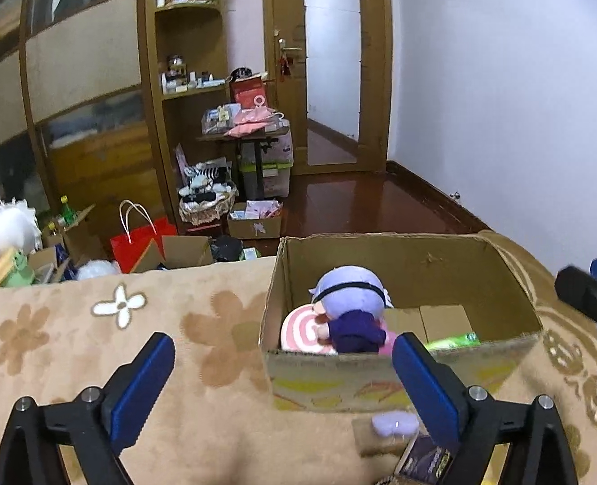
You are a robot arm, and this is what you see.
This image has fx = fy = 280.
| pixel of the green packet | (x=452, y=340) |
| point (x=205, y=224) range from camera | 1199 mm. |
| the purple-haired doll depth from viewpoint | 232 mm. |
